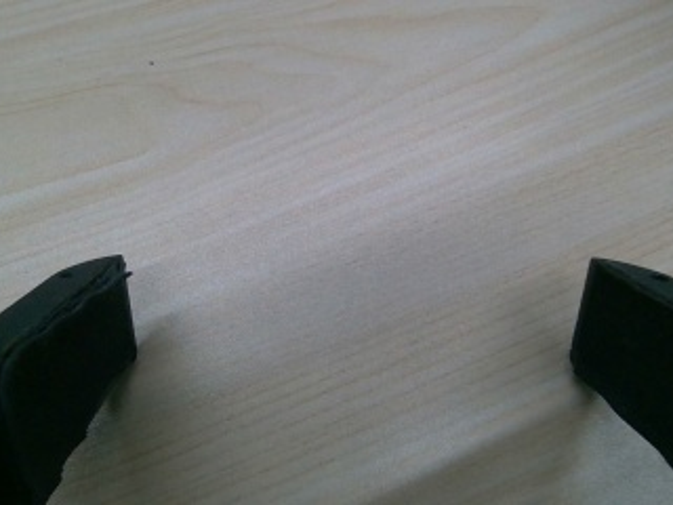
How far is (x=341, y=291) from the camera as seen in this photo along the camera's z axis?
0.341 feet

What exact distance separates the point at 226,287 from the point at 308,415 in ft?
0.110

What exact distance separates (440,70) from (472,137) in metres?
0.025

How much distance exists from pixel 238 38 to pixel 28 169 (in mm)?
71

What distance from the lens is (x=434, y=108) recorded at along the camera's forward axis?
0.420 feet

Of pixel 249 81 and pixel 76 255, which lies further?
pixel 249 81

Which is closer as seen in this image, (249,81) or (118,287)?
(118,287)

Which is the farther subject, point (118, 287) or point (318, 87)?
point (318, 87)

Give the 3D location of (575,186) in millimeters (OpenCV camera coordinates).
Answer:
(60, -17, 119)

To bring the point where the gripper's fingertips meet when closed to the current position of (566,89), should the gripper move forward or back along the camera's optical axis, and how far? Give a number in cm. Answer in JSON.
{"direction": "forward", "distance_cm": 1.9}

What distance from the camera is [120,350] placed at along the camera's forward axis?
82 mm

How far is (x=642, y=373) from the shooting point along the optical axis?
7.4 centimetres

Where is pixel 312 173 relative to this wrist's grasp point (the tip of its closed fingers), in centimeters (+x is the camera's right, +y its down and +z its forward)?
(-1.0, -2.8, 0.3)

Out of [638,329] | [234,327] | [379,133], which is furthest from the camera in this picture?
[379,133]

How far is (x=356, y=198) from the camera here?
0.375ft

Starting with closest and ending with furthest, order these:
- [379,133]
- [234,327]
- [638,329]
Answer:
[638,329] < [234,327] < [379,133]

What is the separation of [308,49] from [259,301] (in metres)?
0.080

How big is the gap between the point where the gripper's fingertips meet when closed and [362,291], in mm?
10

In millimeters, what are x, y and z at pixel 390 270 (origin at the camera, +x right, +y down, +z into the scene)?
(12, 4, 107)

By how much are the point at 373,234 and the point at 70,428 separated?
73 millimetres

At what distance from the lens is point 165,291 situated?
0.102m

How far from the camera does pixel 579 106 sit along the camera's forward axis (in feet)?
0.429

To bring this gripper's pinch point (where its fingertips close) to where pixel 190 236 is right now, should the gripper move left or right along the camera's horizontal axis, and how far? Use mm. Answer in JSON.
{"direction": "left", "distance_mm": 38}

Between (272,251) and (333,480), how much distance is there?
50 mm

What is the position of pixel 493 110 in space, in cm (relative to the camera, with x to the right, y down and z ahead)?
(4.3, -3.9, 12.9)

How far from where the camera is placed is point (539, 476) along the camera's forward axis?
0.089 metres

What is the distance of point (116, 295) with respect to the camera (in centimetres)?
7.8
